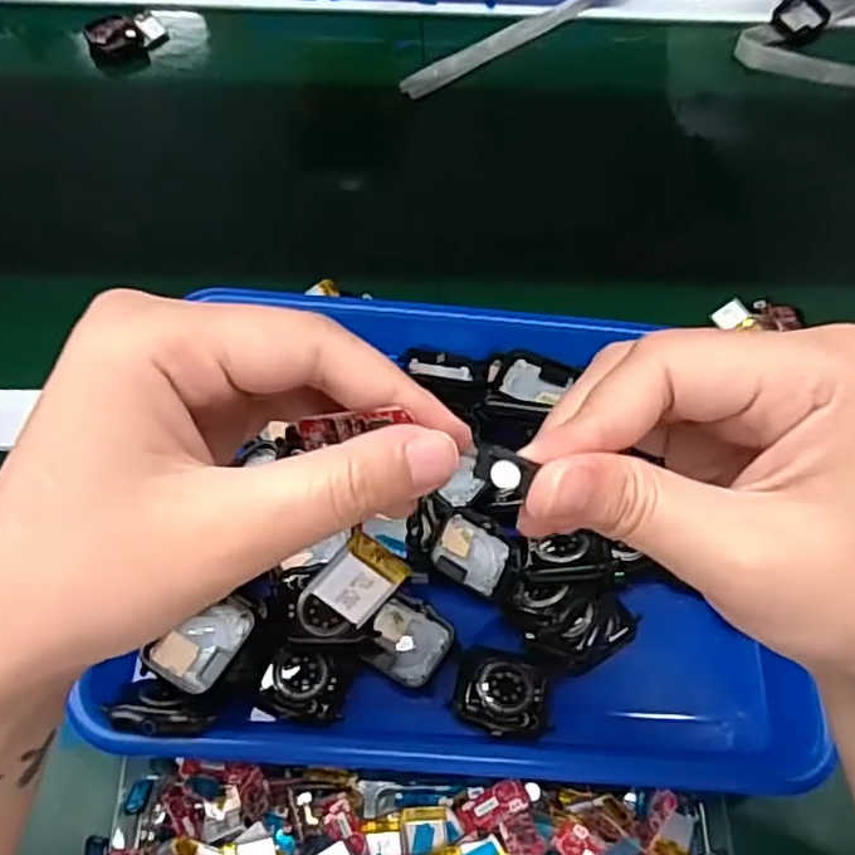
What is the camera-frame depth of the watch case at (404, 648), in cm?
34.1
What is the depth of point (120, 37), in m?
0.58
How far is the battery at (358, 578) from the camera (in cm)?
18.9
